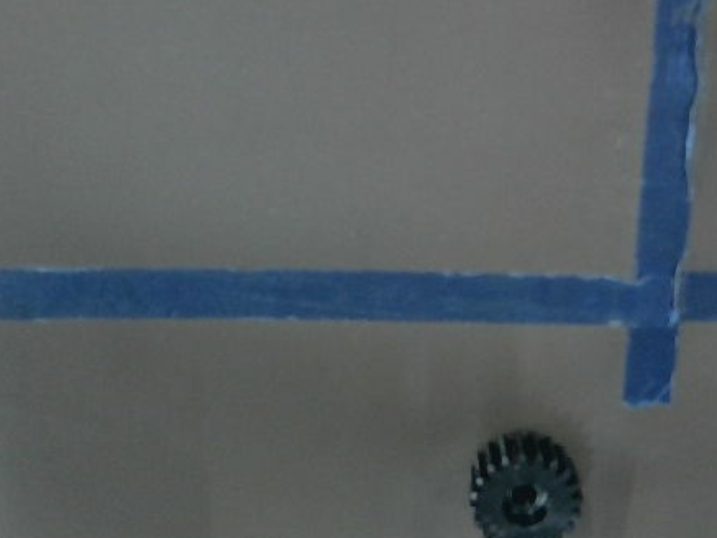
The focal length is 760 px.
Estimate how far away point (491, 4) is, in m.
0.135
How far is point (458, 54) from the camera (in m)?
0.137
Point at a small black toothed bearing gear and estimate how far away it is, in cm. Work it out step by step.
Location: (525, 496)
Edge pixels: (471, 505), (576, 479)
Apparent span = √((576 - 471)² + (505 - 479)²) = 108 px
Actual span ≈ 2.2 cm
Depth = focal length × actual span / apparent span = 760 × 2.2 / 108 = 15.5 cm
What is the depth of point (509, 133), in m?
0.141
